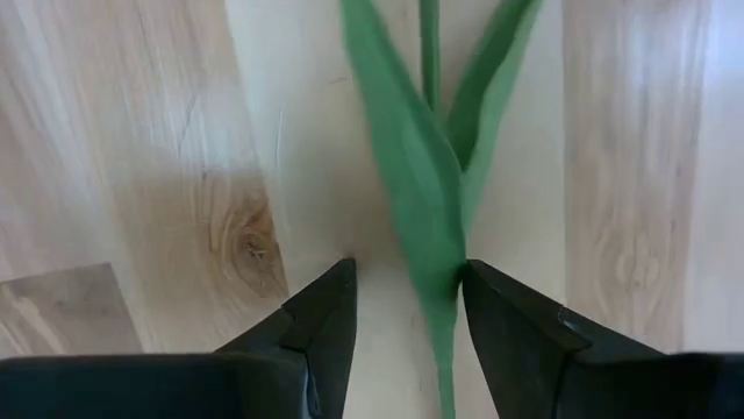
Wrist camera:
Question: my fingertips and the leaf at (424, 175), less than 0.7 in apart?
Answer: No

